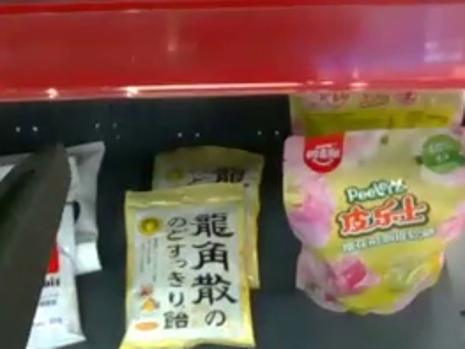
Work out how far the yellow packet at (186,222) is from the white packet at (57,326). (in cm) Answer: 16.8
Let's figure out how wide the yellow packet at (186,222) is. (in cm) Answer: 11.8
